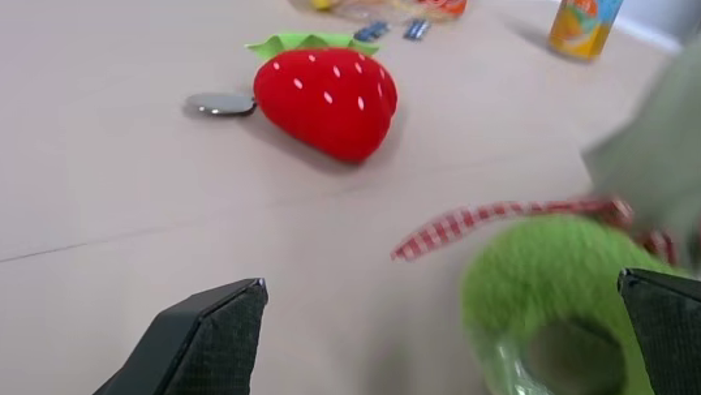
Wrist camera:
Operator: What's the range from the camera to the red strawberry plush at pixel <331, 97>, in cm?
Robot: 29.8 centimetres, roughly.
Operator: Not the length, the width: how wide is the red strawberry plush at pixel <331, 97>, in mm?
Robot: I'd put it at 82 millimetres.
